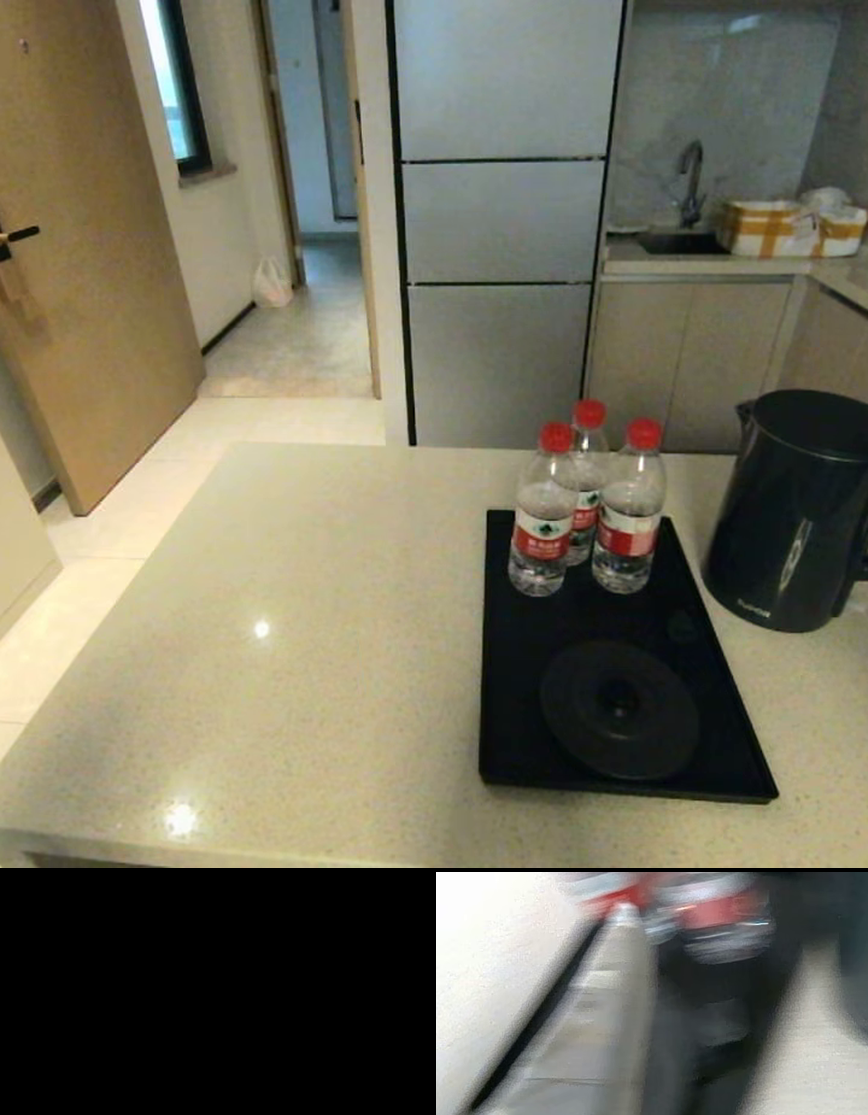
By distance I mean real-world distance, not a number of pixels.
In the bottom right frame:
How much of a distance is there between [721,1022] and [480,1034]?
0.896 ft

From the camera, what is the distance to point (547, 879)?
64.0 cm

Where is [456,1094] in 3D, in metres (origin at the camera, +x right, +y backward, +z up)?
(-0.184, -0.515, -0.096)

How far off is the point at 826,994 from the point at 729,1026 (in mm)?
92

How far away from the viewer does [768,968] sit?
1.451ft

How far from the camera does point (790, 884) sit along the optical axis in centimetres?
47.9

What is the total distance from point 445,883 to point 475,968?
185 mm

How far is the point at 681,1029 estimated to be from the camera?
44.0cm

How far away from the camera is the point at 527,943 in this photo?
59.0 cm

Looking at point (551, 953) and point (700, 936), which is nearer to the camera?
point (700, 936)

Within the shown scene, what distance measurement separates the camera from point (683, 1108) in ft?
1.30

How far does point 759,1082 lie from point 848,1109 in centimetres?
7.4

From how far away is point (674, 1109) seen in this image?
39.4cm

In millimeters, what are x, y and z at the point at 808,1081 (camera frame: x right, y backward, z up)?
(124, -379, -70)

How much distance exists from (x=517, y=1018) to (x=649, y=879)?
20.2 centimetres

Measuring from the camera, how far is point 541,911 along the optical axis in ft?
2.00

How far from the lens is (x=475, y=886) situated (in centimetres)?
68.7

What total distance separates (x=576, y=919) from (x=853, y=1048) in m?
0.34

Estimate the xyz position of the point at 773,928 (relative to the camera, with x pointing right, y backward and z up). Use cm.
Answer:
(11.7, -46.2, 6.3)
